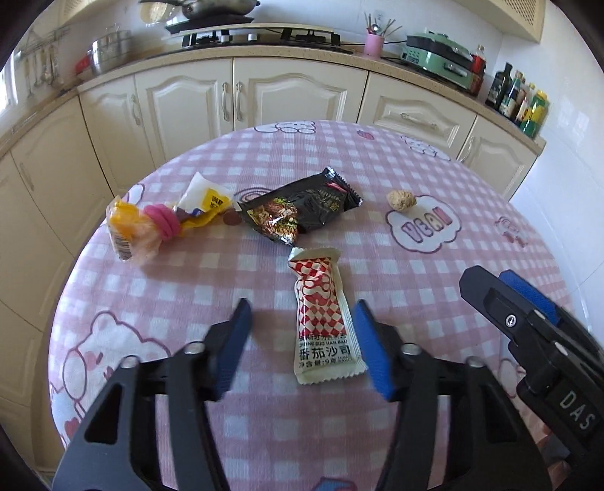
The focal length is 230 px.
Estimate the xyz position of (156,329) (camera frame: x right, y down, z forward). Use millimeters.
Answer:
(-83, 48, 109)

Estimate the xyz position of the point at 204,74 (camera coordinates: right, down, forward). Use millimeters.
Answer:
(-311, -544, 549)

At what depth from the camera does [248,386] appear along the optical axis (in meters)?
0.099

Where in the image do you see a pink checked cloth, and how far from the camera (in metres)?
[434,159], 0.271 metres

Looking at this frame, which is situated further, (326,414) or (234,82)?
(234,82)

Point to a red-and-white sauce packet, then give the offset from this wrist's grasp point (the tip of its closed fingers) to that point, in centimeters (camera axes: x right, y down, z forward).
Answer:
(323,314), offset (1.2, 0.2, -0.8)

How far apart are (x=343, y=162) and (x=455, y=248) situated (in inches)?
5.45

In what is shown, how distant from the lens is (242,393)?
3.80 inches

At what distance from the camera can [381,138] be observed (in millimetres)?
281

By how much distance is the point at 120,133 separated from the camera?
0.699 metres

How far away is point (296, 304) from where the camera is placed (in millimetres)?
131

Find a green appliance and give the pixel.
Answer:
(440, 53)

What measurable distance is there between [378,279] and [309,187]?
0.292 ft

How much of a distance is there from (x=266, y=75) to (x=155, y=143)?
54.3 centimetres

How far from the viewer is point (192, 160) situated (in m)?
0.208

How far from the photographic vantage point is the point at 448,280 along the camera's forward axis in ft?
0.498

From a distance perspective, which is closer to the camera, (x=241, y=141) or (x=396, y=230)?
(x=396, y=230)

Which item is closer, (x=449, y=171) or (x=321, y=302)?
(x=321, y=302)

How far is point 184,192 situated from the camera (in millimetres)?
178

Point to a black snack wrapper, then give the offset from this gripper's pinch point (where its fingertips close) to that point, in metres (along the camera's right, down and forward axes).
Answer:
[302, 206], offset (0.001, -0.063, 0.033)

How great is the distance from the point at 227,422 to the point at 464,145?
940 mm
